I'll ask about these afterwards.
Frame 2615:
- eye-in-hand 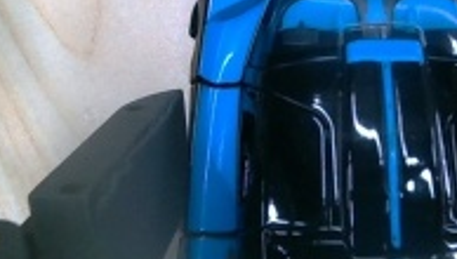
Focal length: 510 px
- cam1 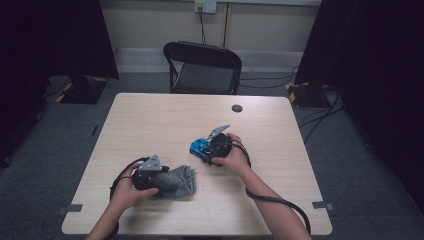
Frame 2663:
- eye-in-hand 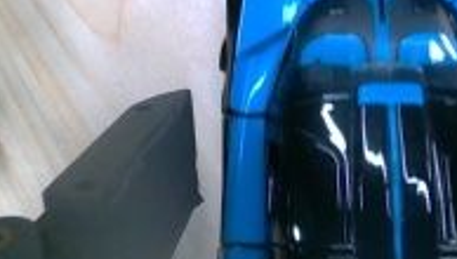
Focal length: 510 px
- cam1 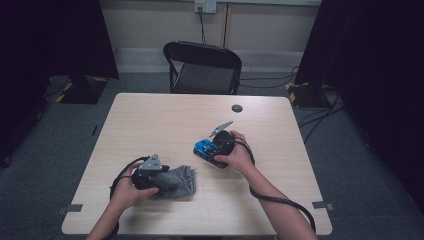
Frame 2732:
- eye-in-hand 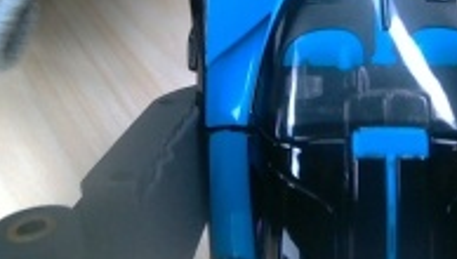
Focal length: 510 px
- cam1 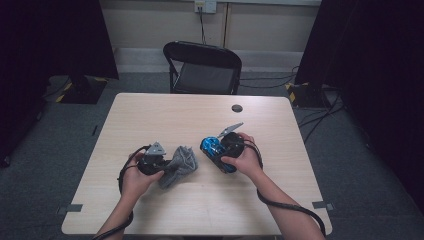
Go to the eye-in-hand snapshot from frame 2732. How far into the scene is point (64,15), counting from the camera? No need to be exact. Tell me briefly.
I'd estimate 177 mm.
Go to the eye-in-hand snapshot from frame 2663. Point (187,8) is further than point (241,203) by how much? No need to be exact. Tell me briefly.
My estimate is 61 mm.
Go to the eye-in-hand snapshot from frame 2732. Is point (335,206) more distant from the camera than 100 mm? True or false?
False.
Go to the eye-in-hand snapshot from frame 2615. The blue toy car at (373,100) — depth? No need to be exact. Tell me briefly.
It's 72 mm away.
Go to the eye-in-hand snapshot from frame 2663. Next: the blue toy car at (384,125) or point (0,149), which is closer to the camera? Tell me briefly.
The blue toy car at (384,125) is in front.
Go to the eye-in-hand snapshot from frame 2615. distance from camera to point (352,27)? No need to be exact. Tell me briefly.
About 77 mm from the camera.
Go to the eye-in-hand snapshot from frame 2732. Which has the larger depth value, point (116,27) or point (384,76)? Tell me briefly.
Point (116,27) is the farther one.
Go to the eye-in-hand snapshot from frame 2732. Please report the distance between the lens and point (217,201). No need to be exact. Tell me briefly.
Estimated at 84 mm.
